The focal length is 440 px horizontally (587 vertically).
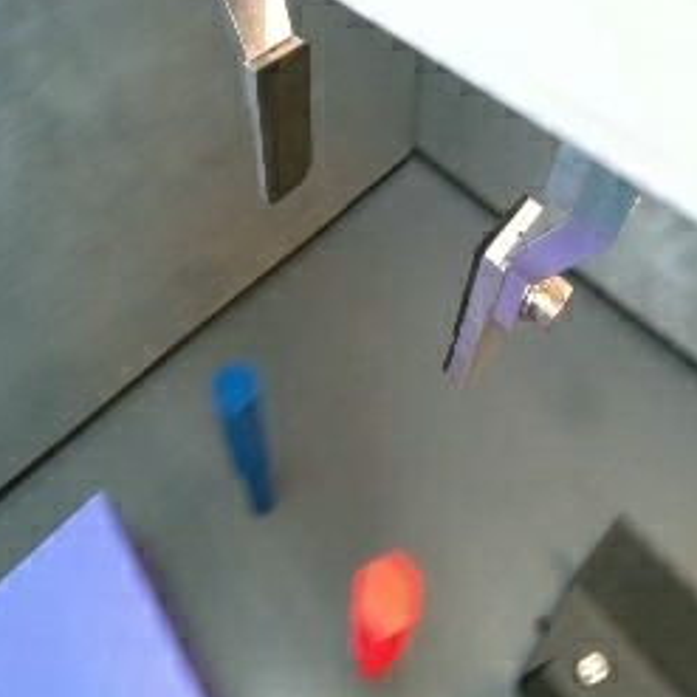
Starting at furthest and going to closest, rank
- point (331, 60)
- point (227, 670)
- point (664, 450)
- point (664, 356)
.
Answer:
point (331, 60) > point (664, 356) > point (664, 450) > point (227, 670)

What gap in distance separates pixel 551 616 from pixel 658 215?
0.24 metres

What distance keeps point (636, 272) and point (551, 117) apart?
346mm

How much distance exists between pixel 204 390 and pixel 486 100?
0.32m

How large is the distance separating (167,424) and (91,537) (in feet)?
0.32

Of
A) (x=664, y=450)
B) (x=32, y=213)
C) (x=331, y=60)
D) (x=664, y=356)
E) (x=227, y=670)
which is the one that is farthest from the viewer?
(x=331, y=60)

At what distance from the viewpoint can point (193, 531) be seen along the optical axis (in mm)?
273

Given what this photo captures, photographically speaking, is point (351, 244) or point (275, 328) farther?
point (351, 244)

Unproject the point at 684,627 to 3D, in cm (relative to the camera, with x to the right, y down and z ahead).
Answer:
(17.2, 10.7, 22.9)

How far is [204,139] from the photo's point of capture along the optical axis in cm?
33.3

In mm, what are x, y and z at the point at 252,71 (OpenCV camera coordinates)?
(-25, -55, 115)

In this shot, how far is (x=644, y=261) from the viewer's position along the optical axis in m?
0.35

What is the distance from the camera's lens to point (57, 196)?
28.4cm

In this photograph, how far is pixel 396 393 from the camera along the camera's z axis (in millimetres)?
322

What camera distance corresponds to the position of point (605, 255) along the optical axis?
0.36m

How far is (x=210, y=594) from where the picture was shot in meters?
0.26

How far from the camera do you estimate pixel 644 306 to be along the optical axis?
1.154 ft

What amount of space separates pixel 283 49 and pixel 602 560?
25.5cm

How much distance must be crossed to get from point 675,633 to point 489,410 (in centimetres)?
13.5

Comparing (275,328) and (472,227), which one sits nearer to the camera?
(275,328)

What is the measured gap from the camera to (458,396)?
0.32 m

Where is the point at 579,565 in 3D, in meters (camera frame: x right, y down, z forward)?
(0.140, 0.099, 0.268)

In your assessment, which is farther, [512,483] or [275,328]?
[275,328]
